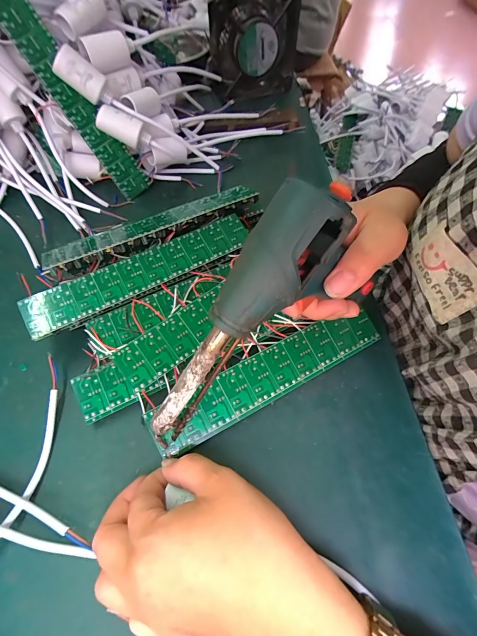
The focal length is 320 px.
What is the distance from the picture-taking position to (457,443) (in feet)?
0.69

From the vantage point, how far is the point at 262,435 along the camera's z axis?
24.0 cm

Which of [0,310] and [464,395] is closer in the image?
[464,395]

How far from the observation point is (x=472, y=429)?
20.4 cm

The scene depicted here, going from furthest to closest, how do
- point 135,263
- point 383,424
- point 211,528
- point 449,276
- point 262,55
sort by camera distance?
point 262,55, point 135,263, point 383,424, point 449,276, point 211,528

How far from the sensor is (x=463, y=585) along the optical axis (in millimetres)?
195

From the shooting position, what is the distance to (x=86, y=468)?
226mm

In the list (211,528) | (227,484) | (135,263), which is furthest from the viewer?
(135,263)

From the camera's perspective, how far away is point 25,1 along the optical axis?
293 mm

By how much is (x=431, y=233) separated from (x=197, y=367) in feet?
0.59

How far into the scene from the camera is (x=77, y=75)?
0.31 metres

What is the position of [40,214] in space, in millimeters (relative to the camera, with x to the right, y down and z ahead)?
(-224, -115, 353)

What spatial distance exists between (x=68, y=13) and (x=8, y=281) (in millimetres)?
258

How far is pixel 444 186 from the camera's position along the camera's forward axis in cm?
23.2

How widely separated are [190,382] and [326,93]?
5.023ft

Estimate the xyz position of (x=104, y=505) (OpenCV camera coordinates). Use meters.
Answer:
(-0.093, 0.130, 0.210)

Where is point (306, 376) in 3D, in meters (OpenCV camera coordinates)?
(0.054, 0.048, 0.258)

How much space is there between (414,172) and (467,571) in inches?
14.28

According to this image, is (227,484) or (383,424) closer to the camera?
(227,484)

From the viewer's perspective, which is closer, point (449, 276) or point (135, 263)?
point (449, 276)

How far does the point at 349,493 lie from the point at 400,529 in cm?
3.5

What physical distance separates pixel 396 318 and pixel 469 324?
0.10m

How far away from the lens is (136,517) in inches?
6.39
